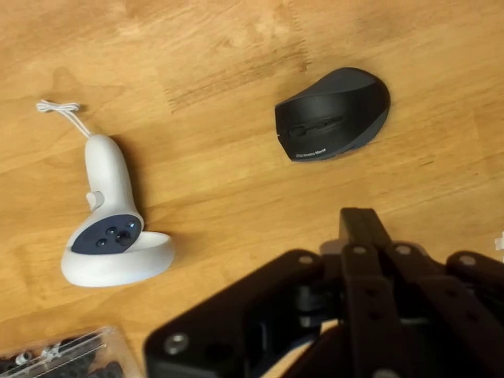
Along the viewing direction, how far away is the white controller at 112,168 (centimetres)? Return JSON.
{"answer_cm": 34.7}

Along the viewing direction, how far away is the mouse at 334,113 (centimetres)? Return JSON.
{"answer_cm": 31.9}

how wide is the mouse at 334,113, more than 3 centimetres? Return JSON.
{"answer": true}

